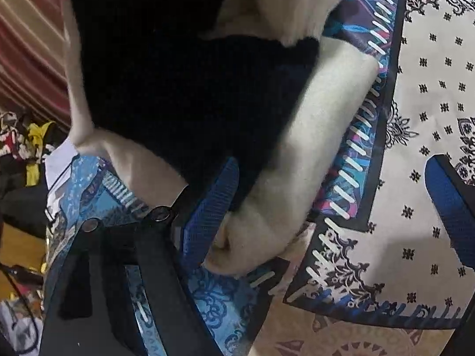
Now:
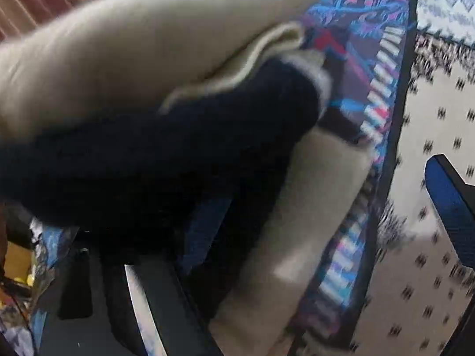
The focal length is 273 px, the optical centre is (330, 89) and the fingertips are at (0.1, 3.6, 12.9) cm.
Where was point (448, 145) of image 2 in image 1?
[440, 62]
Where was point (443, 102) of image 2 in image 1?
[434, 29]
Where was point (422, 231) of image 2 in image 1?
[424, 130]
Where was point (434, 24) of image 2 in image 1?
out of view
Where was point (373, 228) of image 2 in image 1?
[383, 123]
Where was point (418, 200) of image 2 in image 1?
[418, 104]
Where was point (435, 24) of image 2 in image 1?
out of view
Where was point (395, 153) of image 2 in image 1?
[396, 65]
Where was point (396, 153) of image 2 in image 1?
[397, 64]
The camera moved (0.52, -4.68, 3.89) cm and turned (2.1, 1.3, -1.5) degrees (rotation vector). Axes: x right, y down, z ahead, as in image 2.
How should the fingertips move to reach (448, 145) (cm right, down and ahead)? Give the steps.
Same point in image 1: (440, 62)
Lens distortion: too large to triangulate
Estimated depth ≈ 15.9 cm
Right of the camera ≈ 7.5 cm
Down from the camera ≈ 3.5 cm
Offset = (right, down, depth) - fingertips = (7.5, 3.5, 15.9) - (0.1, 3.6, 12.9) = (7.4, -0.1, 3.0) cm
Between the fingers? no
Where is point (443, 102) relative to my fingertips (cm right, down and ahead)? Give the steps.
Same point in image 1: (434, 29)
Lens distortion: too large to triangulate
Estimated depth ≈ 16.7 cm
Right of the camera ≈ 7.4 cm
Down from the camera ≈ 0.8 cm
Offset = (right, down, depth) - fingertips = (7.4, 0.8, 16.7) - (0.1, 3.6, 12.9) = (7.3, -2.8, 3.8) cm
Between the fingers? no
